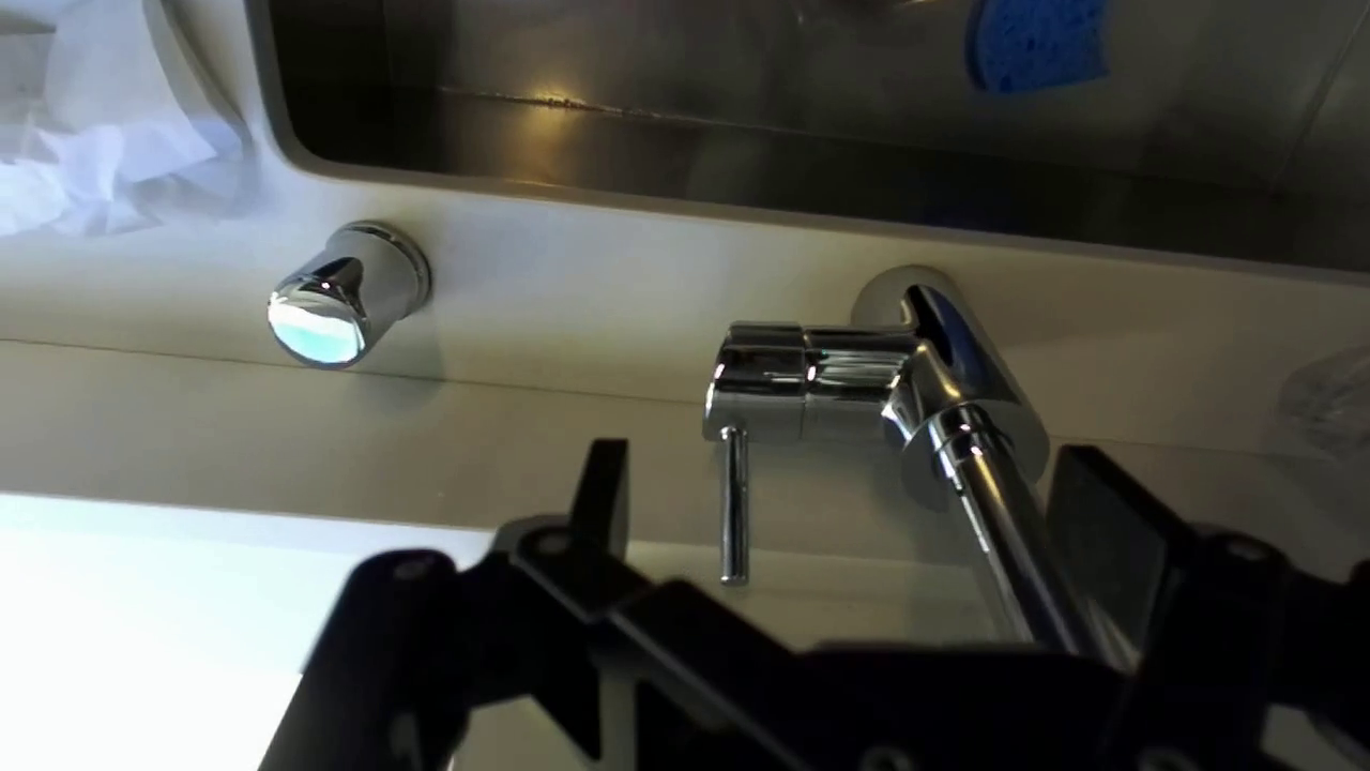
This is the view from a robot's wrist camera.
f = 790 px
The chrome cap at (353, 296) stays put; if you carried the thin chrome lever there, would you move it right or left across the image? left
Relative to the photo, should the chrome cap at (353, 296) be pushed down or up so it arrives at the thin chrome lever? down
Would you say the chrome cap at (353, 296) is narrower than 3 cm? no
